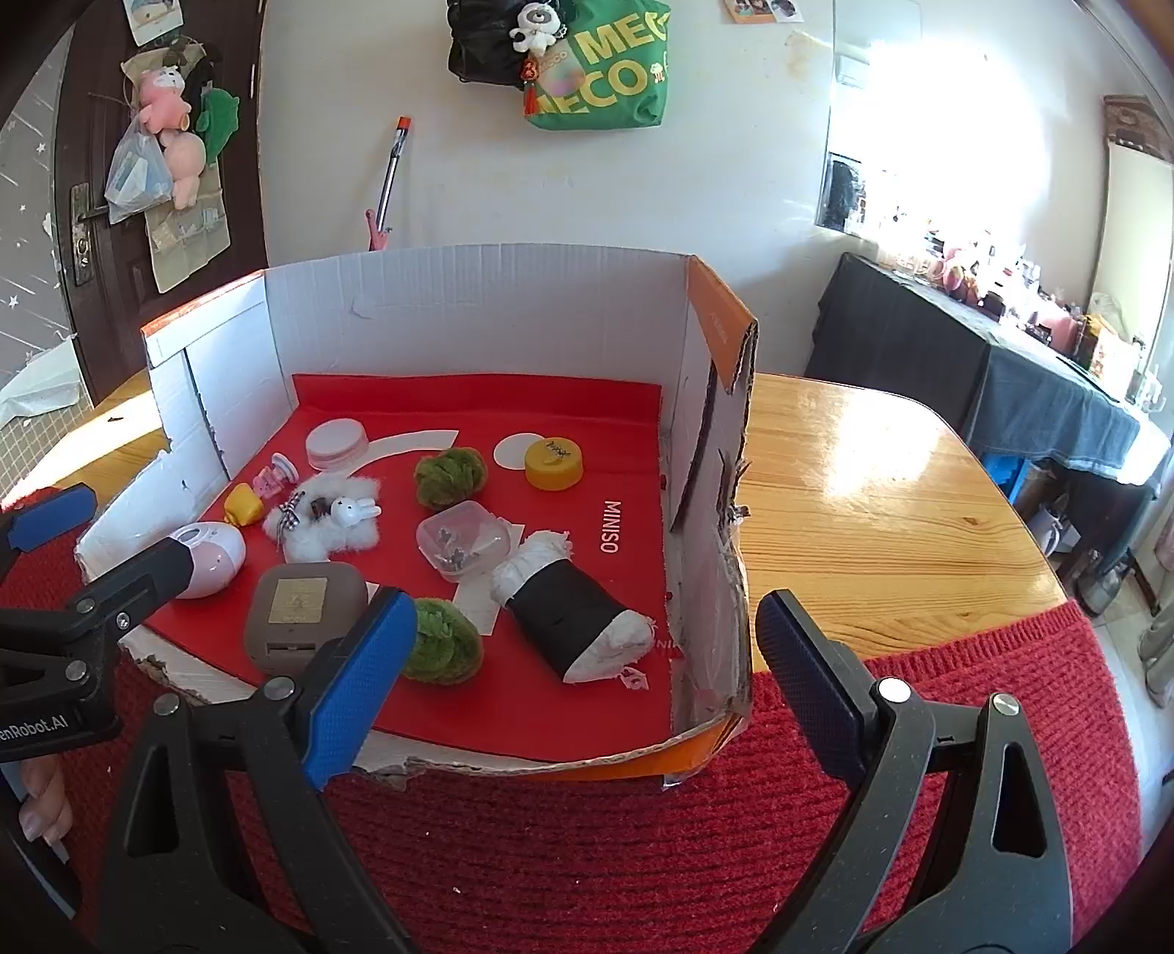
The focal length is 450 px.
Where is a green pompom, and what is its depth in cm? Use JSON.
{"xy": [454, 475], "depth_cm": 20.6}
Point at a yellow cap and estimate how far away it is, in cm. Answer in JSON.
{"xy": [552, 459], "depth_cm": 23.1}
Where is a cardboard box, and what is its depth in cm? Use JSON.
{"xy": [467, 310], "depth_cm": 24.0}
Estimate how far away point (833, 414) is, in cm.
33.7
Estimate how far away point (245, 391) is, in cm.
23.5
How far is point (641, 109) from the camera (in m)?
0.81
